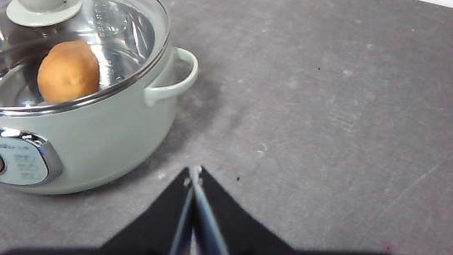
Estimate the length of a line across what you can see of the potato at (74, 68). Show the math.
Actual size: about 6.6 cm
Opposite edges: (36, 78), (98, 63)
Apparent size = sqrt((98 - 36)^2 + (78 - 63)^2) = 64 px
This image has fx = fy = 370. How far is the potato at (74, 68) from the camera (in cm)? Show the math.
Distance = focal length * actual size / apparent size = 370 * 6.6 / 64 = 38.2 cm
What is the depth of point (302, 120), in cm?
48.4
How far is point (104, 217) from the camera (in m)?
0.386
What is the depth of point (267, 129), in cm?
47.4
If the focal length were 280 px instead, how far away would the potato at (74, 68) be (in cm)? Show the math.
Distance = focal length * actual size / apparent size = 280 * 6.6 / 64 = 28.9 cm
